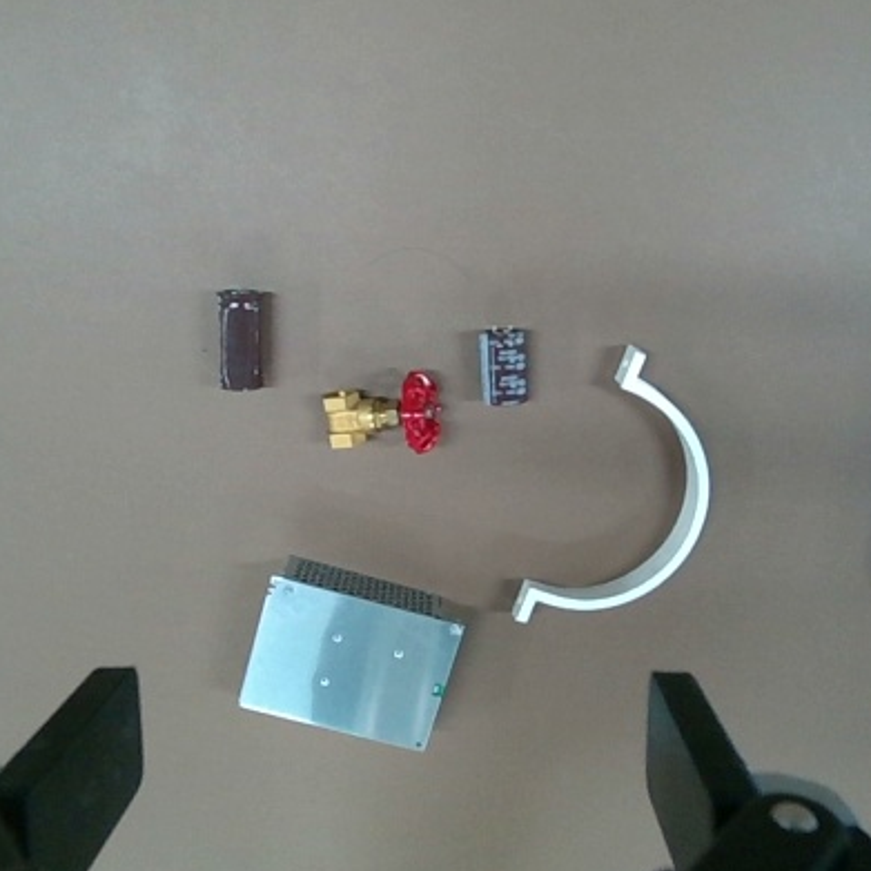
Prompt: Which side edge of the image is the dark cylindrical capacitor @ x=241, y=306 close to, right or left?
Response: left

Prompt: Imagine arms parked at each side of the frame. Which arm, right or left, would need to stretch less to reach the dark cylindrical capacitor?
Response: left

